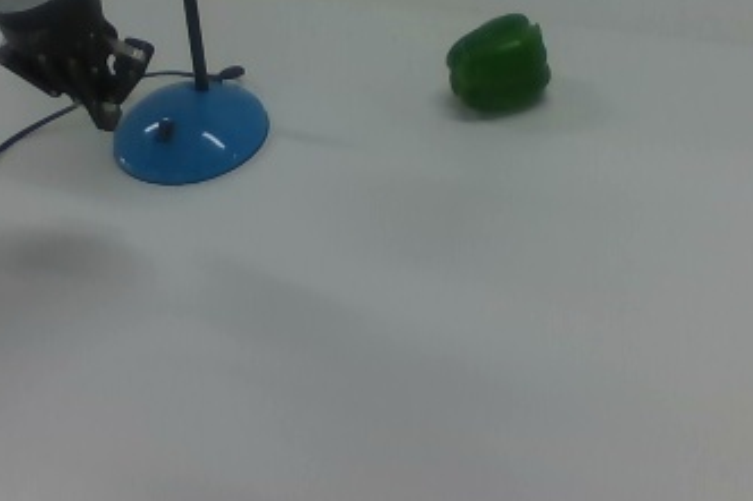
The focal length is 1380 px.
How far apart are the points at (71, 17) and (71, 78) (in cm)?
9.3
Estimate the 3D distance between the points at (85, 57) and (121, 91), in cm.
4.1
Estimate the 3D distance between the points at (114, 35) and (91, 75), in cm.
4.1
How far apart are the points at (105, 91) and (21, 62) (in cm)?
6.7
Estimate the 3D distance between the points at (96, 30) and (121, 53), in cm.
2.9
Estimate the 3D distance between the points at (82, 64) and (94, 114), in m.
0.08
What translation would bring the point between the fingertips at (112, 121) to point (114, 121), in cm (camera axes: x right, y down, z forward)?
0.4, -0.1, -1.5
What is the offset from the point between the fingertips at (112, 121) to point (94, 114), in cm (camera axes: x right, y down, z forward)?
-1.1, -0.6, -2.3
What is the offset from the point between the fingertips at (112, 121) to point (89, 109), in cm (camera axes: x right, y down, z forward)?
-1.4, -1.0, -2.7
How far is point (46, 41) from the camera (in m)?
0.96
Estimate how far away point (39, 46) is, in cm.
96.5
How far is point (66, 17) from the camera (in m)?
0.95
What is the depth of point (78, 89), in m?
1.05
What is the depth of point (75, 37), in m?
0.97
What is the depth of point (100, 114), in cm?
106.8
